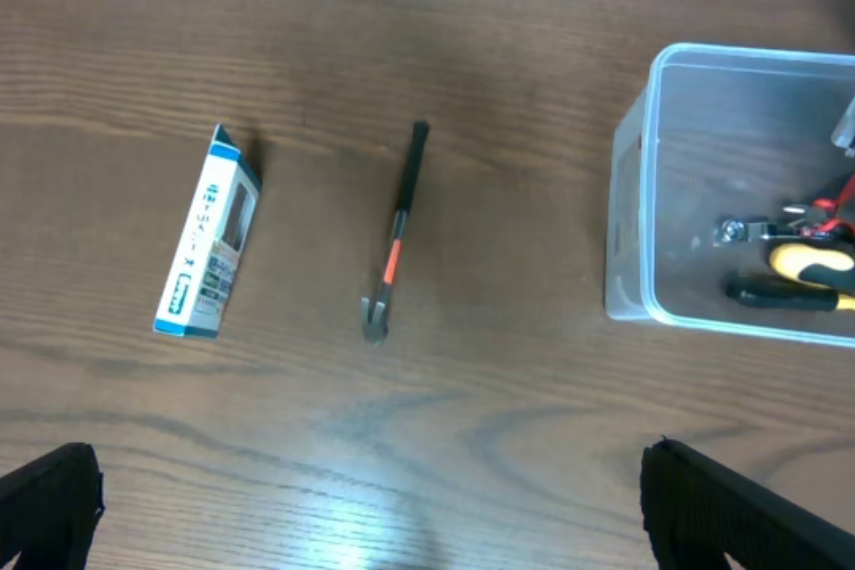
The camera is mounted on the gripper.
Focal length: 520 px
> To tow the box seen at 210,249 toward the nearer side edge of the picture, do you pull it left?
Yes.
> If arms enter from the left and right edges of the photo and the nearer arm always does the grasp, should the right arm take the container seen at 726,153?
Yes.
